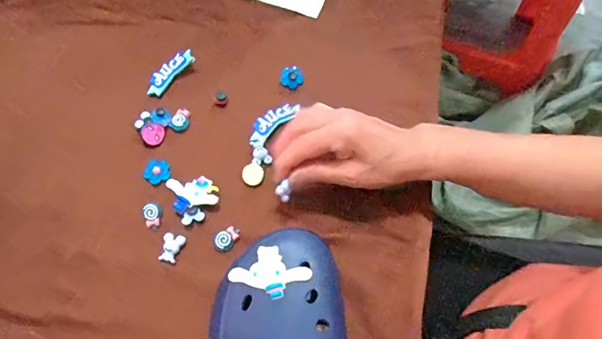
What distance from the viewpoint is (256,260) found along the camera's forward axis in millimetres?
332

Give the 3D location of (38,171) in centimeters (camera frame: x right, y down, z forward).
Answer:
(-26.4, 0.2, 43.0)

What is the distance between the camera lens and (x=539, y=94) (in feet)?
3.391

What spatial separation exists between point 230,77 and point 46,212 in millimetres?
229

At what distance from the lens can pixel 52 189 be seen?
42.4 cm

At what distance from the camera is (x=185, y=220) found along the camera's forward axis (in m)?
0.398

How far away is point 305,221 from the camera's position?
398 millimetres

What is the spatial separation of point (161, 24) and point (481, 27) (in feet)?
4.249

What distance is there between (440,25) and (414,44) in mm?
43

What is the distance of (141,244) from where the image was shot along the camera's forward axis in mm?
394

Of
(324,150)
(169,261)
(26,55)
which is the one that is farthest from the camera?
(26,55)

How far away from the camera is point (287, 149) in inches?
14.33

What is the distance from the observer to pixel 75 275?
0.388 metres

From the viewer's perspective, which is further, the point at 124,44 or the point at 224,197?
the point at 124,44

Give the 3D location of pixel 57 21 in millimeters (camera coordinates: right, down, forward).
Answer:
(-288, -174, 505)

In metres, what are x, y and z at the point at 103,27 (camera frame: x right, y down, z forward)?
(-0.234, -0.168, 0.505)

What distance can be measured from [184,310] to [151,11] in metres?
0.354

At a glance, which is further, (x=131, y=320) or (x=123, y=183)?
(x=123, y=183)

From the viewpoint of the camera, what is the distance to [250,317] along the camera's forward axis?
31.4 centimetres

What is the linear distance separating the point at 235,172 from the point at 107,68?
201mm

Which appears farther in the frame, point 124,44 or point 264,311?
point 124,44

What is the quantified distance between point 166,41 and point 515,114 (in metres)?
0.846

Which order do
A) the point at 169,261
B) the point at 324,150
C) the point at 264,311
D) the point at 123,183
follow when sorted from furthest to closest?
the point at 123,183, the point at 169,261, the point at 324,150, the point at 264,311
